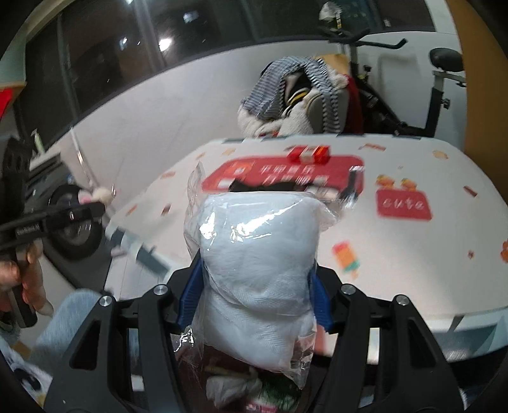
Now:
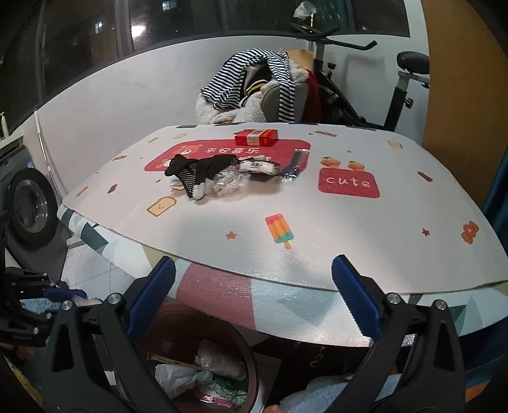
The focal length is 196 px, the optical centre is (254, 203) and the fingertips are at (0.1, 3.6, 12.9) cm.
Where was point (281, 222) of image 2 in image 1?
[348, 250]
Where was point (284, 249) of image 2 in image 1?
[352, 278]
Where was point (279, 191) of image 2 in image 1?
[342, 216]
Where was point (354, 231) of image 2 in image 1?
[412, 257]
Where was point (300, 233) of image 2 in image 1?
[365, 261]
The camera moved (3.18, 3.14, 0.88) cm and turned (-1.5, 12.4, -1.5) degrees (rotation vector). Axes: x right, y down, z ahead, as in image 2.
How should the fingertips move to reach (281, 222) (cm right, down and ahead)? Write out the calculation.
In image 1: (348, 250)
Lens distortion: too large to triangulate
Depth by eye ≈ 22.4 cm
Right of the camera = (x - centre x) · depth / focal length = (281 - 254) · 22.4 / 196 = 3.1 cm
Down from the camera = (y - centre y) · depth / focal length = (222 - 203) · 22.4 / 196 = 2.2 cm
From the fingertips = (right, down, depth) - fingertips = (3.1, 2.2, 22.4) - (0.1, 3.6, 12.9) = (3.0, -1.4, 9.5) cm
Between the fingers? no
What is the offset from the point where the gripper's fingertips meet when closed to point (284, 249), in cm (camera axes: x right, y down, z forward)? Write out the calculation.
In image 1: (352, 278)
Lens distortion: too large to triangulate
Depth by eye ≈ 19.2 cm
Right of the camera = (x - centre x) · depth / focal length = (284 - 254) · 19.2 / 196 = 2.9 cm
Down from the camera = (y - centre y) · depth / focal length = (249 - 203) · 19.2 / 196 = 4.5 cm
From the fingertips = (right, down, depth) - fingertips = (2.9, 4.5, 19.2) - (0.1, 3.6, 12.9) = (2.8, 0.9, 6.3) cm
Between the fingers? no
